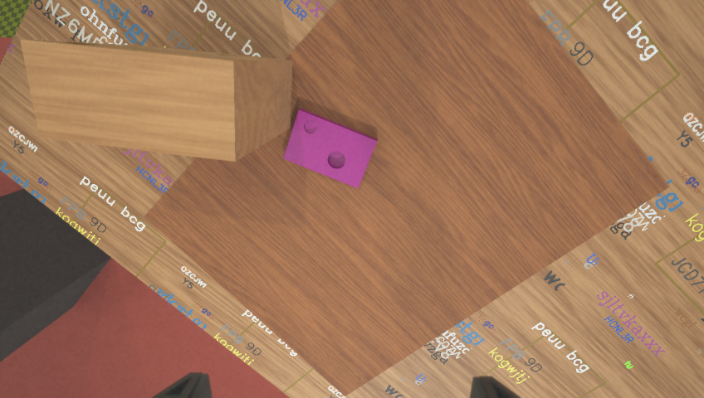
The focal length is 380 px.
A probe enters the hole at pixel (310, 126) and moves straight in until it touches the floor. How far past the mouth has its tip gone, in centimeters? 0.3 cm
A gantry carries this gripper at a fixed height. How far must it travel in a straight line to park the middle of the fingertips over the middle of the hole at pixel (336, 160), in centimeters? 4.8 cm
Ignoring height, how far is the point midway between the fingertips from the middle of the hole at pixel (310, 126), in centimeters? 7.8 cm
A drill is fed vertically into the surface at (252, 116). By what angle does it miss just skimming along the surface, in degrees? 0°
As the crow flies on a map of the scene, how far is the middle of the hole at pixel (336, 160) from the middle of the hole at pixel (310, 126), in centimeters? 4.2 cm
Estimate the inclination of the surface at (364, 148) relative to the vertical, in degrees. 90°
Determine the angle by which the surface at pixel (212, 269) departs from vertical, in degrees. 89°
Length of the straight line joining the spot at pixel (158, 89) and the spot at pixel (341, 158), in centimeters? 18.8 cm
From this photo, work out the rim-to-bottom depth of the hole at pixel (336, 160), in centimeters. 0.7 cm
